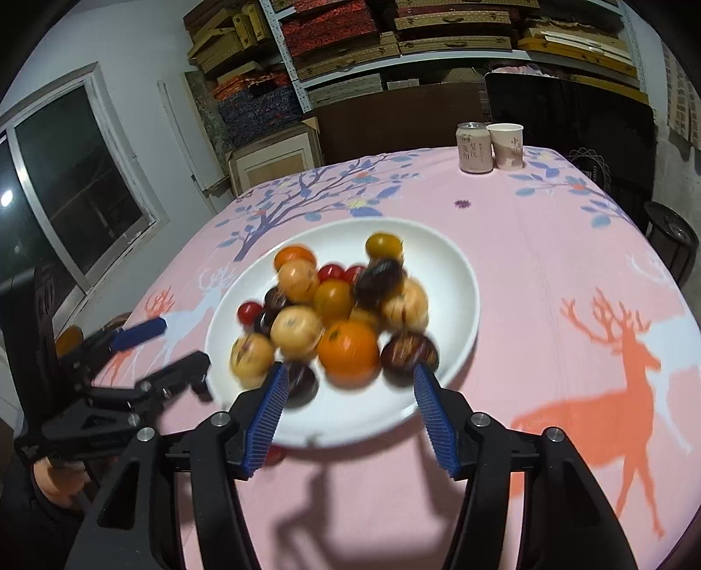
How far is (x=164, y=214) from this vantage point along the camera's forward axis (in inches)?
46.48

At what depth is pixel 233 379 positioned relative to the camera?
22.0 cm

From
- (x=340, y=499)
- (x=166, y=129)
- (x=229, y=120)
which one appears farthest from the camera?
(x=229, y=120)

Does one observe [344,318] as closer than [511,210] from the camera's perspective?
Yes

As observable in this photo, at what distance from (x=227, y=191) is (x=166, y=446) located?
6.051ft

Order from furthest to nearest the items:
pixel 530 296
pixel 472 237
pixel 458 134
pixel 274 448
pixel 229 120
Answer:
pixel 229 120 → pixel 458 134 → pixel 472 237 → pixel 530 296 → pixel 274 448

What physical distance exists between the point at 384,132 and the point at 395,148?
103mm

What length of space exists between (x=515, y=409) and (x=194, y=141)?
1.841 meters

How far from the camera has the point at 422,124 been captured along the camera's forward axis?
3.510 ft

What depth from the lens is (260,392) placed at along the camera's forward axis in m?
0.093

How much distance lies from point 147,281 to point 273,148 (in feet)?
3.286

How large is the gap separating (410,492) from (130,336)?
25.0cm

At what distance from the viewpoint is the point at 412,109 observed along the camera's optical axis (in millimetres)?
1031

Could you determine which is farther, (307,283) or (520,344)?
(307,283)

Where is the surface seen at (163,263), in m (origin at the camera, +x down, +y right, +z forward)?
(-0.193, -1.034, 1.200)

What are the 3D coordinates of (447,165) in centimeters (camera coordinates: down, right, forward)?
(-26.8, 18.9, 47.2)

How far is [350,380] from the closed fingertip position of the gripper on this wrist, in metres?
0.063

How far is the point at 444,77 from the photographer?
92.7 centimetres

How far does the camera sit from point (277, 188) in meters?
0.634

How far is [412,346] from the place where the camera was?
18.1 cm

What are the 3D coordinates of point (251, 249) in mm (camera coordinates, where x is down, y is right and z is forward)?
(-83, -170, 425)

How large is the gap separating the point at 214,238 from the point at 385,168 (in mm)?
396

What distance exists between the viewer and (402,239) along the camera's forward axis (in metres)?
0.288

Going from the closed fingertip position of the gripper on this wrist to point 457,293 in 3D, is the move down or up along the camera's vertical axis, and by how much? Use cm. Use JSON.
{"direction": "up", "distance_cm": 4.1}

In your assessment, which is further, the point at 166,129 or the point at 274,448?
the point at 166,129

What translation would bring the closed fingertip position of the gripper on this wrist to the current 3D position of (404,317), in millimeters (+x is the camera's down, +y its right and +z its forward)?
(-22, 38, 73)

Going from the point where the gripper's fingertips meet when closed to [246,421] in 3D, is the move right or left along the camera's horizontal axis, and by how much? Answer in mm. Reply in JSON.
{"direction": "left", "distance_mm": 36}
